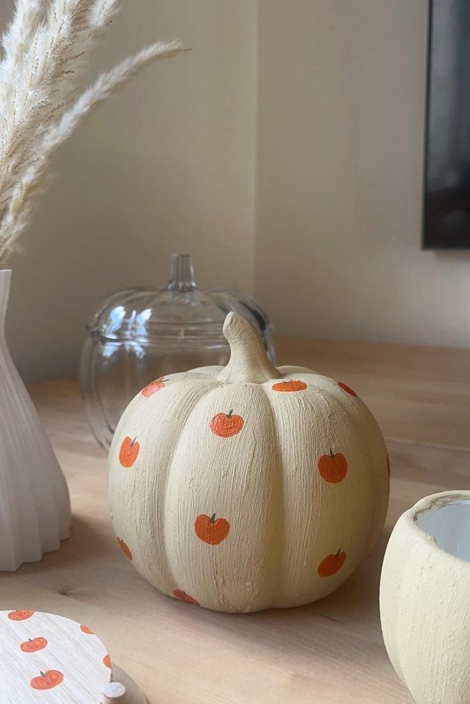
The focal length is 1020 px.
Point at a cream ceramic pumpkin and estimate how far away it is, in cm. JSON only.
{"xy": [246, 482], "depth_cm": 53.7}
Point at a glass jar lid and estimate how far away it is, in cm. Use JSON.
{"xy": [175, 312], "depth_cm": 77.6}
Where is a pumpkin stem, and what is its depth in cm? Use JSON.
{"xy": [246, 353], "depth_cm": 59.0}
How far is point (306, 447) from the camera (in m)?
0.546
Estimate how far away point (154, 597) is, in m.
0.582
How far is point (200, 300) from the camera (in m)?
0.790
